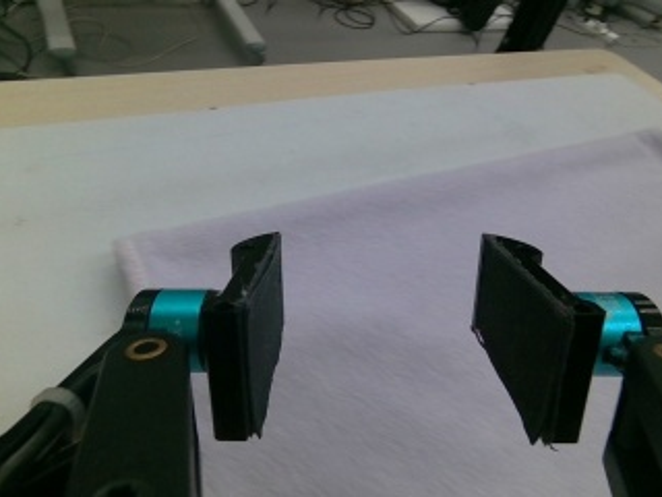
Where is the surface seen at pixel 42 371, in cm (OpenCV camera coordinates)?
(-9.6, 4.1, 14.9)

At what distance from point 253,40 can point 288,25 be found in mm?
328

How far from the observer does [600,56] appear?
482 mm

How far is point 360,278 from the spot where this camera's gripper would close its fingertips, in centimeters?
8.7

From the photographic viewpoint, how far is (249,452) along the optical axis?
0.145 meters

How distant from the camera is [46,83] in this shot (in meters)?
0.267

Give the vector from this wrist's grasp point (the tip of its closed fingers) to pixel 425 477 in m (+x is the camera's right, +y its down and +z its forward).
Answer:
(0.021, 0.070, 0.037)

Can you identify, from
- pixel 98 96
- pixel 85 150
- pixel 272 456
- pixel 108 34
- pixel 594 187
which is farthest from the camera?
pixel 108 34

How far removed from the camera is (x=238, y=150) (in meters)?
0.241

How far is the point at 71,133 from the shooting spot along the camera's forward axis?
224 mm

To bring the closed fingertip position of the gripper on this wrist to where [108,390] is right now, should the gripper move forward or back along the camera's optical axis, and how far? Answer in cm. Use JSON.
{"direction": "back", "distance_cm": 5.5}

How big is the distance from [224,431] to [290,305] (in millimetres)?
111

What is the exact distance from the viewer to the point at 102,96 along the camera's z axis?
265 mm

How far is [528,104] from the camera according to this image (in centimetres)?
34.2

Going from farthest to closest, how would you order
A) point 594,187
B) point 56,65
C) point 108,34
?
point 108,34 → point 56,65 → point 594,187

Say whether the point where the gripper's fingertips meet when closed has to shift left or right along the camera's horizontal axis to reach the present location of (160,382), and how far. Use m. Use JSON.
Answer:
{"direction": "left", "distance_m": 0.034}

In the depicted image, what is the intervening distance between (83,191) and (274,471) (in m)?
0.146

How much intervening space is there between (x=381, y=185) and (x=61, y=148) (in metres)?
0.160

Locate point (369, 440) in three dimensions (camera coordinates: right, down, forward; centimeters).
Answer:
(1.3, 6.6, 15.5)

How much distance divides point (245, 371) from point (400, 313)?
0.419ft

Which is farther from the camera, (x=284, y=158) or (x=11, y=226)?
(x=284, y=158)

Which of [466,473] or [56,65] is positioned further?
[56,65]

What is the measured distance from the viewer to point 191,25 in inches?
62.88

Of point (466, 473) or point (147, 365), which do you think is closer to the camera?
point (147, 365)

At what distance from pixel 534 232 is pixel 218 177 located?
0.171 meters

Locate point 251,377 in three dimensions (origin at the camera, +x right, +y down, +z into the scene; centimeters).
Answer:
(-1.3, 2.1, 7.4)

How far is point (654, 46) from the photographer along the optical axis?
2.460 meters
